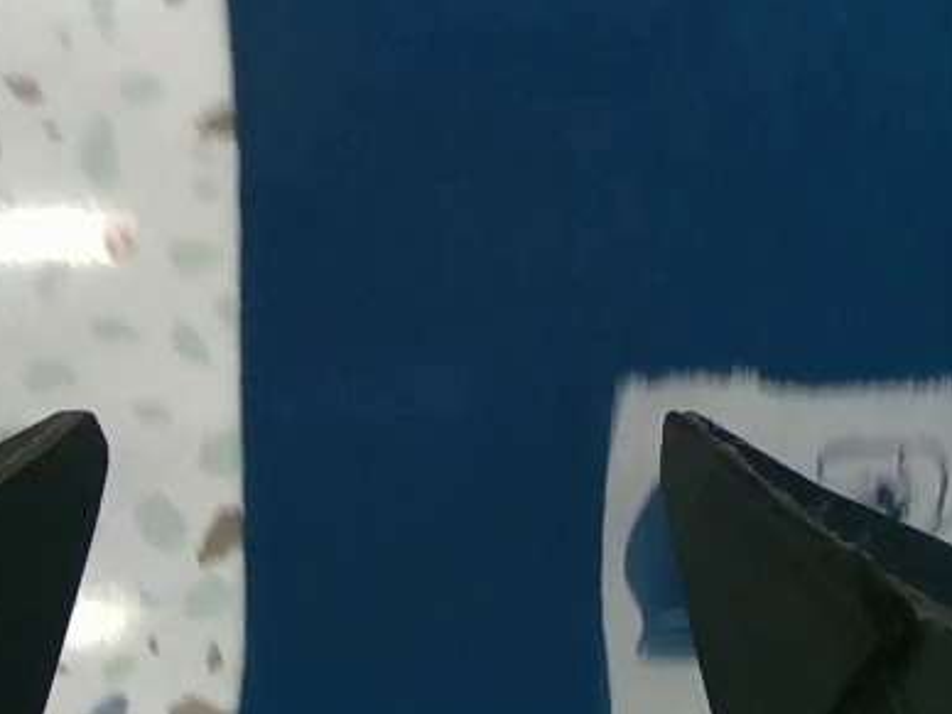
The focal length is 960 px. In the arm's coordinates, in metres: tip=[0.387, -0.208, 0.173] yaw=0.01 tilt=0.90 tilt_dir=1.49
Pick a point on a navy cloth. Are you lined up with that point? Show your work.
Navy cloth: pixel (717, 23)
Going straight down, the gripper lands at: (336, 375)
Error right in the picture ≈ 0.132 m
Error up in the picture ≈ 0.125 m
Picture right, in the arm's axes = (cos(yaw), sin(yaw)) = (cos(0.01), sin(0.01)) = (1.000, 0.010)
Picture up, in the arm's axes = (-sin(yaw), cos(yaw)) = (-0.010, 1.000)
Move = error right × picture right + error up × picture up = 0.132 × (1.000, 0.010) + 0.125 × (-0.010, 1.000) = (0.131, 0.126) m
Goal = tip + move = (0.387, -0.208) + (0.131, 0.126) = (0.518, -0.082) m
Length of the move = √(0.131² + 0.126²) = 0.182 m
Lined up (within 0.02 m)? 0.182 ≥ 0.02, so no
